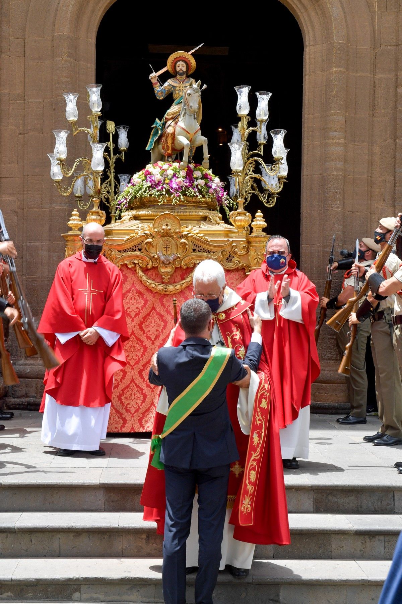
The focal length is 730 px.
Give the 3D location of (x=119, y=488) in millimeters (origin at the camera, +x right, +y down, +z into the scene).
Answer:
(-560, 1277, 5039)

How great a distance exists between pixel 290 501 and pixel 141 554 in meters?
1.11

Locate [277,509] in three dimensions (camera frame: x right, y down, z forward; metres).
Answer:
(0.43, 1.16, 4.11)

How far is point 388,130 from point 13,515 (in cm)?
636

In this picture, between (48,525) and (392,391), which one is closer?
(48,525)

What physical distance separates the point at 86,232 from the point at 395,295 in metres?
2.62

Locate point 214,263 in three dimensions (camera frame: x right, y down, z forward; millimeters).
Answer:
(76, -208, 4008)

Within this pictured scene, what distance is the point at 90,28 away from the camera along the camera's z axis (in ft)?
29.1

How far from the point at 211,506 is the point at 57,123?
598cm

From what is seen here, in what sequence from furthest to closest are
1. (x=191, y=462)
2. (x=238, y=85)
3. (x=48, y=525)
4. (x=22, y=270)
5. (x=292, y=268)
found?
(x=238, y=85)
(x=22, y=270)
(x=292, y=268)
(x=48, y=525)
(x=191, y=462)

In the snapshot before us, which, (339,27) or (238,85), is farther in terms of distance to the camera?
(238,85)

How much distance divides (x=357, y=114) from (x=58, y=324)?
4.75 meters

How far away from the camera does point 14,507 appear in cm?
503

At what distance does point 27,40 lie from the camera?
8.68 metres

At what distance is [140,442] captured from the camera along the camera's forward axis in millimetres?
6602

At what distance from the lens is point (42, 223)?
8.66 meters

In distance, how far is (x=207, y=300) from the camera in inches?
159

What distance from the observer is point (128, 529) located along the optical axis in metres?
4.68

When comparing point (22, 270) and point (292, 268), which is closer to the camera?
point (292, 268)

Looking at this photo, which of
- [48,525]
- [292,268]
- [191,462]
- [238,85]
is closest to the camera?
[191,462]

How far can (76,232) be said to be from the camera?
702 cm

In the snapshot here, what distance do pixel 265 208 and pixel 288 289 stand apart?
850 centimetres

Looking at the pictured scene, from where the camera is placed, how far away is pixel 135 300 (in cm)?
691
